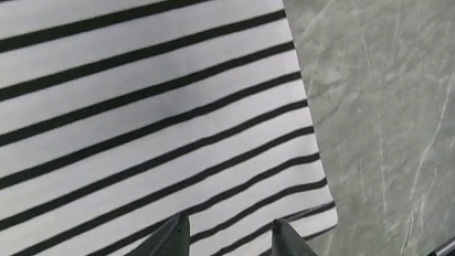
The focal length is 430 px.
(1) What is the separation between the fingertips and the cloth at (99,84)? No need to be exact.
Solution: The separation between the fingertips and the cloth at (99,84) measures 10 centimeters.
